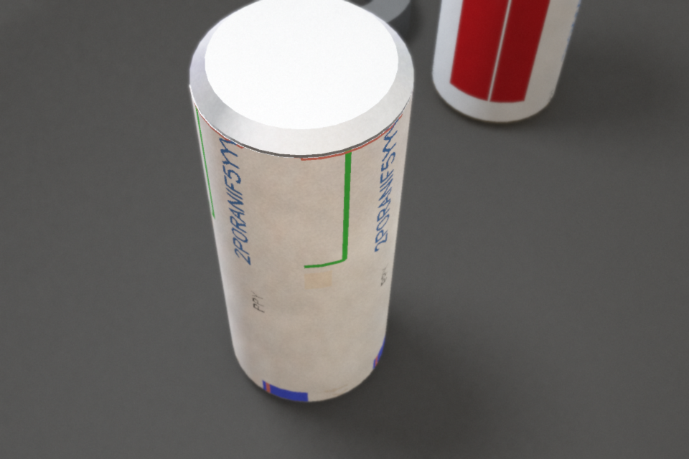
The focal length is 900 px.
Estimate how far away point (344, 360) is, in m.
0.283
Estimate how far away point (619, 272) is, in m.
0.338
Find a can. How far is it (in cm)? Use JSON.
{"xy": [304, 186], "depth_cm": 20.7}
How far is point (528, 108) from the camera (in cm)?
37.3
